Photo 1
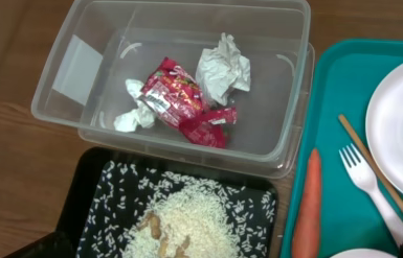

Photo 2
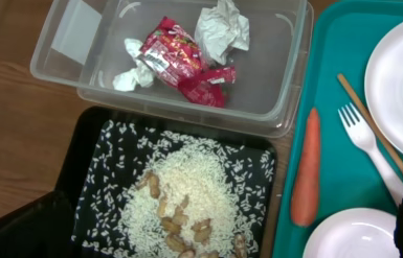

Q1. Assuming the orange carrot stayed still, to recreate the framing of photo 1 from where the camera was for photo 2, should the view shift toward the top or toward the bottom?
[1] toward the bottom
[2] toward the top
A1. [2] toward the top

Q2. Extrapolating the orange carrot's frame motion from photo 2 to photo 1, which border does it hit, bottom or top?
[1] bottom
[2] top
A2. [1] bottom

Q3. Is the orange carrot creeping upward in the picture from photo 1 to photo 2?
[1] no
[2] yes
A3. [2] yes

